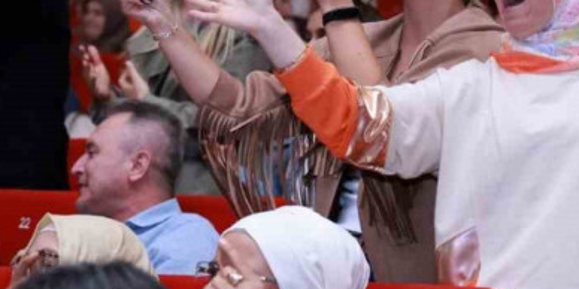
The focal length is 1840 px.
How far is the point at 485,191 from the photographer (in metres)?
2.87

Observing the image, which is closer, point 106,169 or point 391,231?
point 391,231

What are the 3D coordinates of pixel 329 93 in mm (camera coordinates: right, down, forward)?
(60, -78, 2809)

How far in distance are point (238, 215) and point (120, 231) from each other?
0.34 meters

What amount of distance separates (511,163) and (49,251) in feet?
2.49

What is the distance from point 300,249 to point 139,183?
116 centimetres

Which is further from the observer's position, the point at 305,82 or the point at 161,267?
the point at 161,267

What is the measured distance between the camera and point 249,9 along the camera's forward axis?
2892 mm

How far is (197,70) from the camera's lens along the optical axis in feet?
10.5

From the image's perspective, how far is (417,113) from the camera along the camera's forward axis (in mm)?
2922

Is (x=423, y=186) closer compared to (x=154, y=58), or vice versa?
(x=423, y=186)

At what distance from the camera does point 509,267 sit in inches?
112

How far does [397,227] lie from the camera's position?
3185 millimetres

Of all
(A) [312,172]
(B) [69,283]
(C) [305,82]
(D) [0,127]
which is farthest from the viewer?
(D) [0,127]

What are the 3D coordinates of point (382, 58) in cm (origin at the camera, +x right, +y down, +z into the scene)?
(17, -16, 340)

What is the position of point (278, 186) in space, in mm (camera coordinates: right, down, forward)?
(-21, 82, 3534)

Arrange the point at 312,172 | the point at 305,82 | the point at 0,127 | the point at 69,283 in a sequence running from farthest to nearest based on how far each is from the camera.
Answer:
the point at 0,127 > the point at 312,172 > the point at 305,82 > the point at 69,283

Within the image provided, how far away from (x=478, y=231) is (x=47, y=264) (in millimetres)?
695

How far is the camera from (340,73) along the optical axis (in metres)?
3.05

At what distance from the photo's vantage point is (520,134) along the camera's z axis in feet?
9.35

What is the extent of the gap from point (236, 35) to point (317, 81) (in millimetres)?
1477

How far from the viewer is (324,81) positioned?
9.20ft

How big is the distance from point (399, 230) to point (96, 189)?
0.82m
